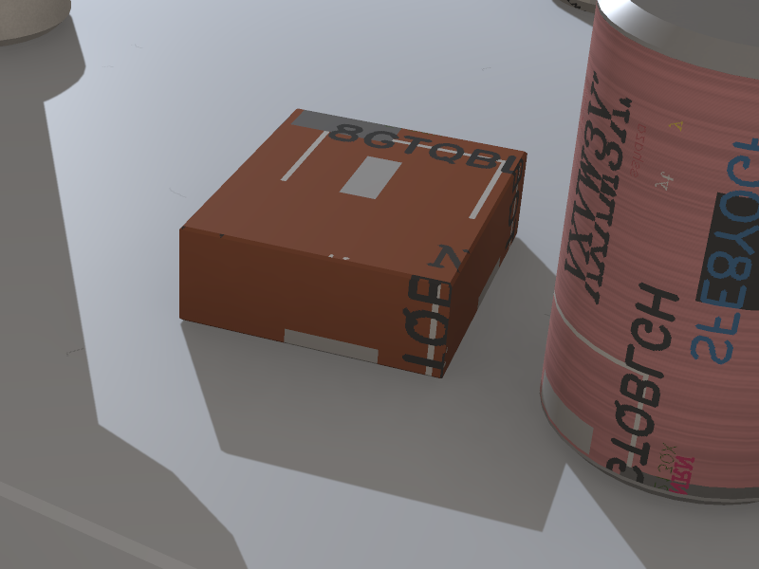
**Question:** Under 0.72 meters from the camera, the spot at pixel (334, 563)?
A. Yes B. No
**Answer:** A

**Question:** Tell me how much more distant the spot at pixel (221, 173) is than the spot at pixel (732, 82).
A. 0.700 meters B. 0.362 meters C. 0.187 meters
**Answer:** C

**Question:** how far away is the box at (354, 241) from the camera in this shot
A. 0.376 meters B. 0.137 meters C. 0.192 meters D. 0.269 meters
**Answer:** A

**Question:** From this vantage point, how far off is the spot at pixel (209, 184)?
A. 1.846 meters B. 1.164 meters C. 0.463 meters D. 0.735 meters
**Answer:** C

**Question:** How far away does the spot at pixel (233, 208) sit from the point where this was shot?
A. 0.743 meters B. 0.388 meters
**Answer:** B

